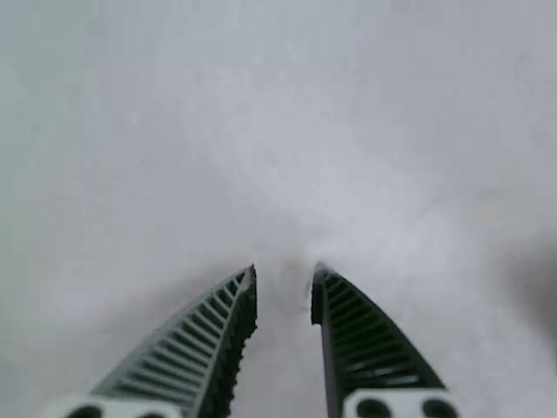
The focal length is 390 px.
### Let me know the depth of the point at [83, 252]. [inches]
The point at [83, 252] sits about 5.4 inches away.

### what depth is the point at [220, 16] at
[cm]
Somewhere near 13.3 centimetres.

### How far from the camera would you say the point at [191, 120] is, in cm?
Roughly 13.5 centimetres.

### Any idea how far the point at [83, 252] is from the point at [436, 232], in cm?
About 12.3 centimetres.

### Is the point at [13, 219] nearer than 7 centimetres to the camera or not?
no

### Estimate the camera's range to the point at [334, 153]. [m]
It's roughly 0.136 metres from the lens.

